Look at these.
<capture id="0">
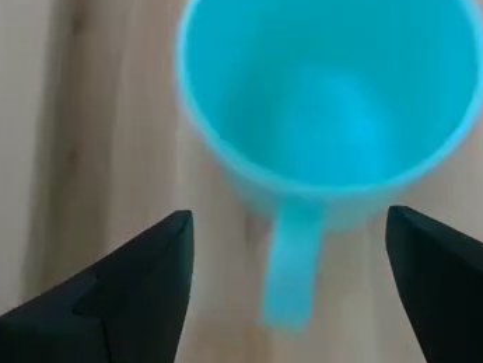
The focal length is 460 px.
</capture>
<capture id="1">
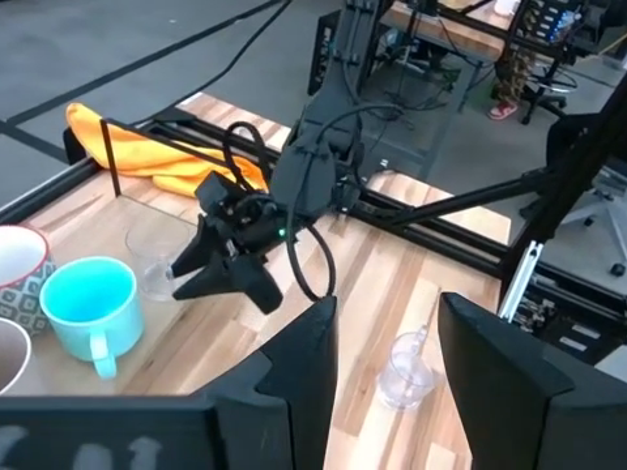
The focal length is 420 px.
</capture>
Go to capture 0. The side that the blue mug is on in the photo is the right.
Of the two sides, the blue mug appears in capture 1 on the left.
